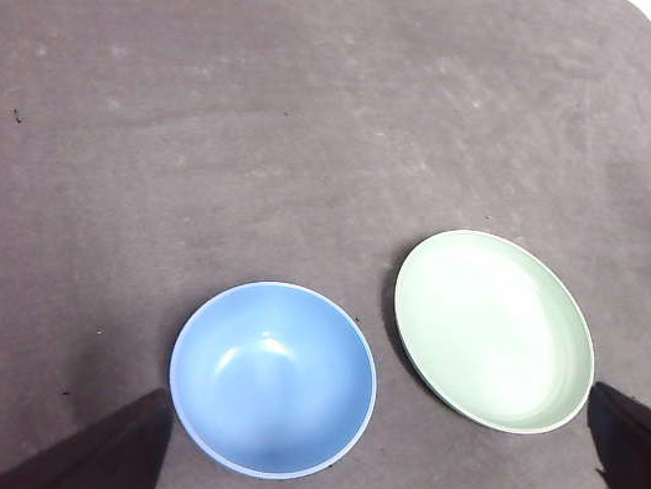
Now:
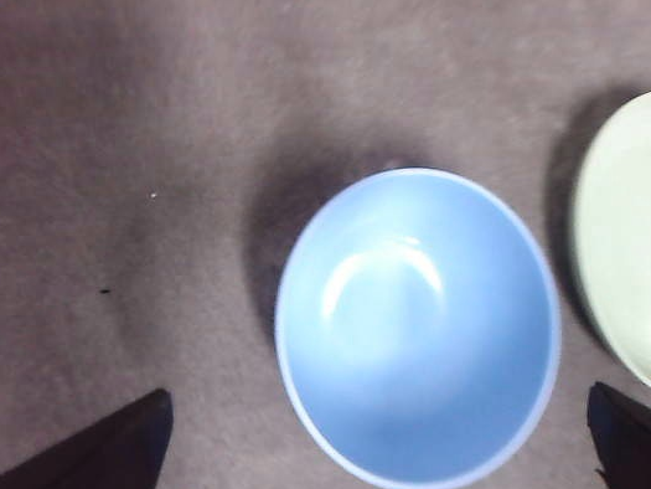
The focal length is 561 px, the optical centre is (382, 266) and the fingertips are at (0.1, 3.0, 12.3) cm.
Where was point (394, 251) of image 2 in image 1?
[260, 344]
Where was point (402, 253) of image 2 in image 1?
[266, 345]
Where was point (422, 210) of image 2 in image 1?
[277, 313]
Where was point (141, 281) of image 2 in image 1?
[90, 385]
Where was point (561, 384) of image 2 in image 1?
[417, 435]
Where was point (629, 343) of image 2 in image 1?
[469, 402]
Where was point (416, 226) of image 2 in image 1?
[272, 325]
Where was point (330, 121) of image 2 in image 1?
[219, 277]
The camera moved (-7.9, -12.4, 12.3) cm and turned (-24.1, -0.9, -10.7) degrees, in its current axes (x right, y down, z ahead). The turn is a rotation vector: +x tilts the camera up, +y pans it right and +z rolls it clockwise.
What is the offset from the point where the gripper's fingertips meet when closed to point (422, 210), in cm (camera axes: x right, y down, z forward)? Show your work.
Same point in image 1: (277, 313)
Lens distortion: small
Without the rotation = (277, 313) rotated by (24.1, 0.9, 10.7) degrees = (296, 50)
Shift in y = 50 - 210 = -160 px
Pixels from centre = 50 - 266 = -216 px
Depth = (focal length * move down - pixels from centre * move ahead) / shift = (561 * (-12.4) - (-216) * 12.3) / (-160) = (-6956.4 - (-2656.8)) / (-160) = -4299.6 / (-160) = 26.9 cm
Right of the camera = (x - centre x) * depth / focal length = (422 - 382) * 26.9 / 561 = 1.9 cm
Down from the camera = (y - centre y) * depth / focal length = (210 - 266) * 26.9 / 561 = -2.7 cm
Offset = (right, down, depth) - fingertips = (1.9, -2.7, 26.9) - (0.1, 3.0, 12.3) = (1.8, -5.7, 14.6) cm
Between the fingers? no
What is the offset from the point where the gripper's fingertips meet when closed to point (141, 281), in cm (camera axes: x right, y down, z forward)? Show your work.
Same point in image 1: (90, 385)
Lens distortion: small
Without the rotation = (90, 385) rotated by (24.1, 0.9, 10.7) degrees = (101, 90)
Shift in y = 90 - 281 = -191 px
Pixels from centre = 90 - 266 = -176 px
Depth = (focal length * move down - pixels from centre * move ahead) / shift = (561 * (-12.4) - (-176) * 12.3) / (-191) = (-6956.4 - (-2164.8)) / (-191) = -4791.6 / (-191) = 25.1 cm
Right of the camera = (x - centre x) * depth / focal length = (141 - 382) * 25.1 / 561 = -10.8 cm
Down from the camera = (y - centre y) * depth / focal length = (281 - 266) * 25.1 / 561 = 0.7 cm
Offset = (right, down, depth) - fingertips = (-10.8, 0.7, 25.1) - (0.1, 3.0, 12.3) = (-10.9, -2.3, 12.8) cm
Between the fingers? no
